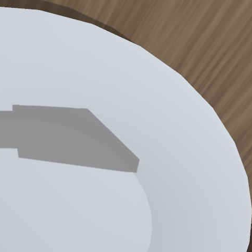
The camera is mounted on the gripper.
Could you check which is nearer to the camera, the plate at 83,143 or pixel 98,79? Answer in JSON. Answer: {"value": "pixel 98,79"}
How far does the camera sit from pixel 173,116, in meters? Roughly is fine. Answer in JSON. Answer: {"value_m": 0.14}
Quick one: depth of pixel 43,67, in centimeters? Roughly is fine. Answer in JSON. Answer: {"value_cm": 13}
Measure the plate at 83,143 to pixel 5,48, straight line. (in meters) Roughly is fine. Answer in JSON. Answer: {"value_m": 0.06}
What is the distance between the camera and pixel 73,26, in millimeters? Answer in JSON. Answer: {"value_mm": 122}
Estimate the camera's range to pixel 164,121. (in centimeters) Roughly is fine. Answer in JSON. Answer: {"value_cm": 14}
